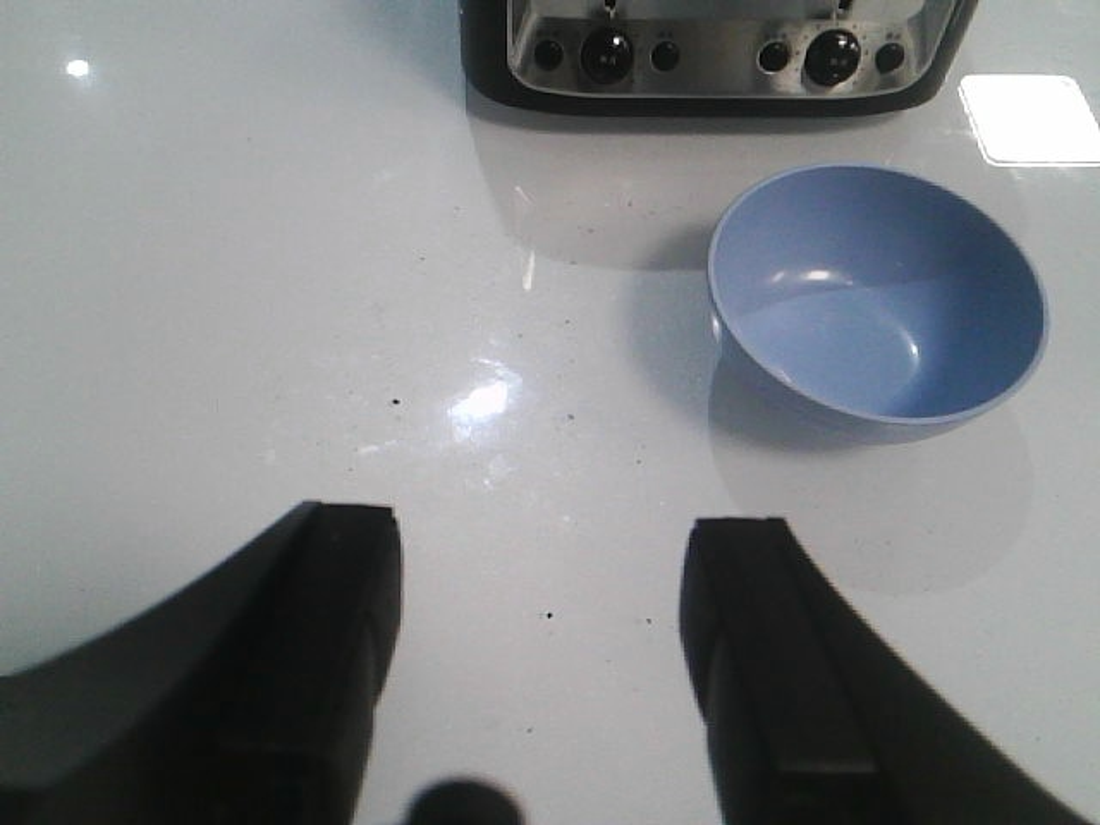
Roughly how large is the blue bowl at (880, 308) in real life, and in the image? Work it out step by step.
Actual size ≈ 13.1 cm
Edges: (719, 225), (1027, 379)
Size in the image = sqrt((1027 - 719)^2 + (379 - 225)^2) = 344 px
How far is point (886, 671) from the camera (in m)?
0.08
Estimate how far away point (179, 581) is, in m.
0.33
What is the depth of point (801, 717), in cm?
7.7
